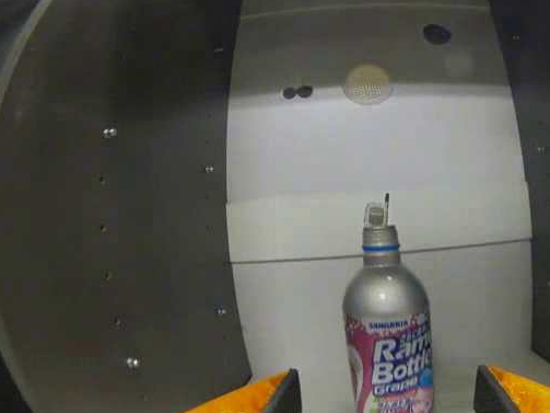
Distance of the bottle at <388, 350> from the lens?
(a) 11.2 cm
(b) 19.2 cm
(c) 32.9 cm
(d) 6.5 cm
b
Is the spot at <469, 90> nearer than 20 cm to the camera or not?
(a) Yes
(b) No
b
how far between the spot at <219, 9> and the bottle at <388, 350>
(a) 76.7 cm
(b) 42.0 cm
b
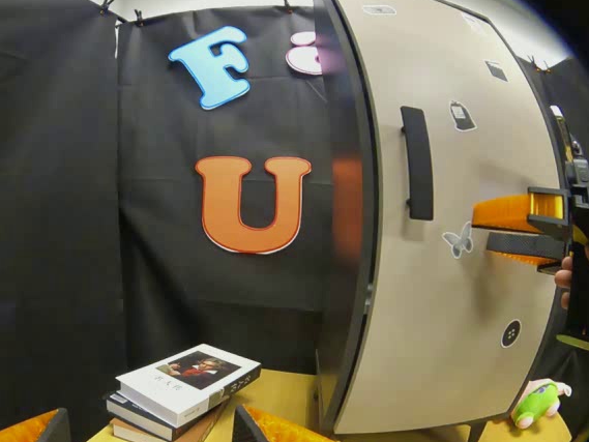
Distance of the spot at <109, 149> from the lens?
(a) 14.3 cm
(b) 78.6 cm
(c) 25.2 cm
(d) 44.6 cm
b
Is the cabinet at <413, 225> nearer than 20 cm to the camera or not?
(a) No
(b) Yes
a
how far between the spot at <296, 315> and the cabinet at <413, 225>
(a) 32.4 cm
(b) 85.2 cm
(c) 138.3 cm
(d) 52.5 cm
d
